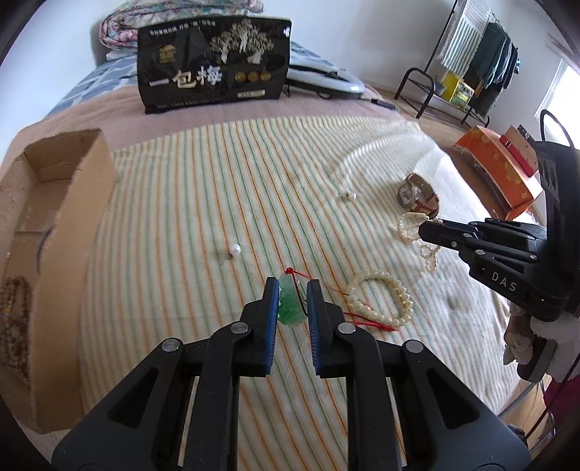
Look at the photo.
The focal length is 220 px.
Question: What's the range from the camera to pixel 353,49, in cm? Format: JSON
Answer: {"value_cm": 130.4}

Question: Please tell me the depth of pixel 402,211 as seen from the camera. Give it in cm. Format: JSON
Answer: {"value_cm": 23.7}

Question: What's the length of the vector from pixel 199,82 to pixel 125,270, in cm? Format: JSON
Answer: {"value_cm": 28.0}

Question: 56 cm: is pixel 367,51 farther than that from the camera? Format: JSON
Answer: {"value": true}

